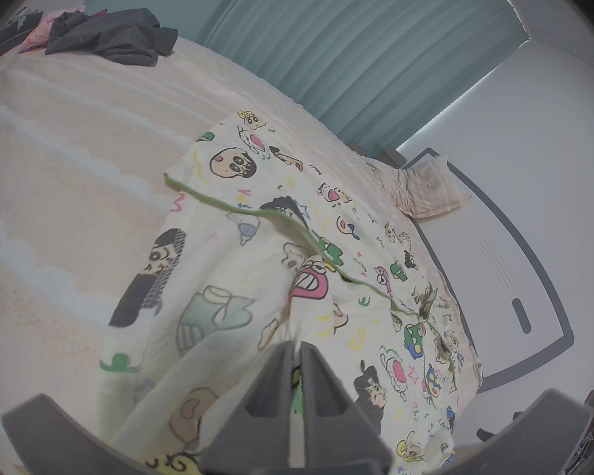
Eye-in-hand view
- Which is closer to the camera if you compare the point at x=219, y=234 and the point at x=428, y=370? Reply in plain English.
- For the point at x=219, y=234 versus the point at x=428, y=370, closer to the camera is the point at x=219, y=234.
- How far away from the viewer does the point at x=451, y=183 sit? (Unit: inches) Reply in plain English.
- The range from the camera to the point at x=451, y=183 is 32.6 inches.
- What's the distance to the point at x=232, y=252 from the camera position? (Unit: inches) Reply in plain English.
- The distance between the camera and the point at x=232, y=252 comes out to 4.4 inches.
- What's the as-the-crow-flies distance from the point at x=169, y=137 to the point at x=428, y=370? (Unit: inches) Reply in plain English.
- Straight-line distance, the point at x=169, y=137 to the point at x=428, y=370: 16.1 inches.
